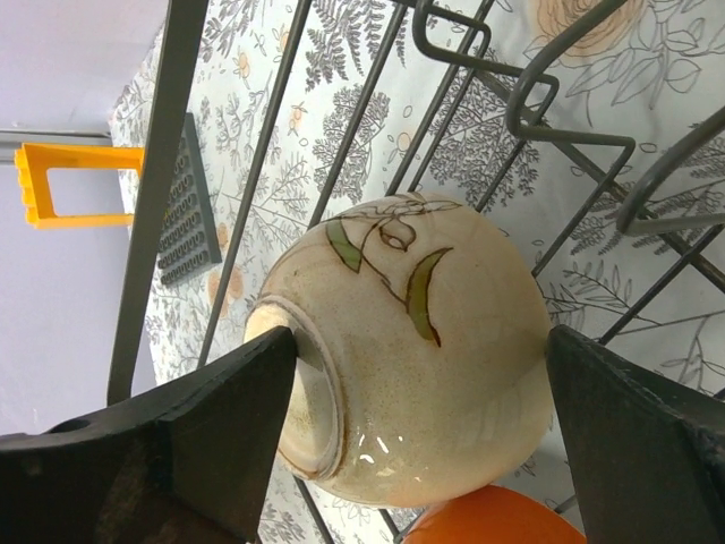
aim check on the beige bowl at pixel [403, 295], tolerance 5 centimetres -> Yes.
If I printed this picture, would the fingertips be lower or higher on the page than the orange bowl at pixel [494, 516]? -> Higher.
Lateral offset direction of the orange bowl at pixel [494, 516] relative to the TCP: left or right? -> Right.
